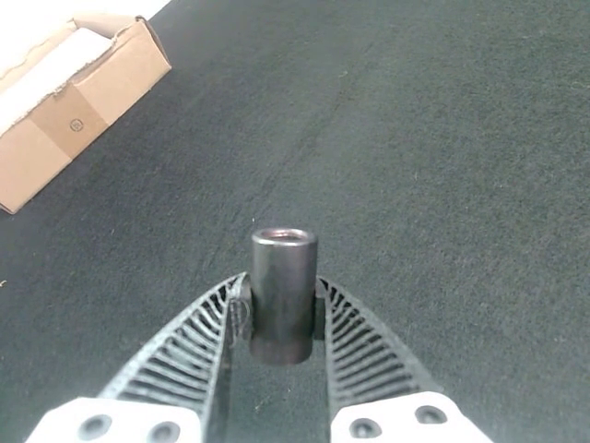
What distance is the steel sleeve at (284, 263) from the camera at?
It's roughly 11.5 centimetres from the lens.
what depth is point (555, 399) at
Estimated at 15.2 centimetres.
I'd like the distance from the camera to point (185, 306).
I'd say 22.9 centimetres.
